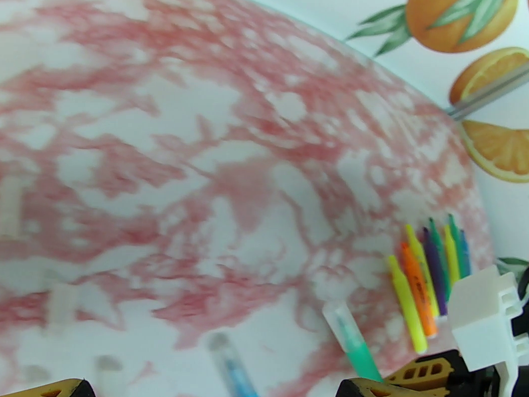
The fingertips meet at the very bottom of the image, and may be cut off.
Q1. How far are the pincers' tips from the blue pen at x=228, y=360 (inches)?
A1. 5.1 in

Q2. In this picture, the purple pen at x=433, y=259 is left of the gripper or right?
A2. Right

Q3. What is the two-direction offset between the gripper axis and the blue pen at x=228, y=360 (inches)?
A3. Right: 0.7 in and down: 3.6 in

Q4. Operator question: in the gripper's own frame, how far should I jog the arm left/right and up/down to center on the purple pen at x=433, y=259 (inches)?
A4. Right: 11.5 in and down: 4.4 in

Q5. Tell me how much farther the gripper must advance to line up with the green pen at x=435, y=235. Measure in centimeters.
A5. 26.2 cm

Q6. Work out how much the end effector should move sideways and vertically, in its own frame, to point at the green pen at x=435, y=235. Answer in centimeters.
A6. Right: 31.1 cm and down: 9.3 cm

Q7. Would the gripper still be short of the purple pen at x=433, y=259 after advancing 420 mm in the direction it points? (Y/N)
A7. N

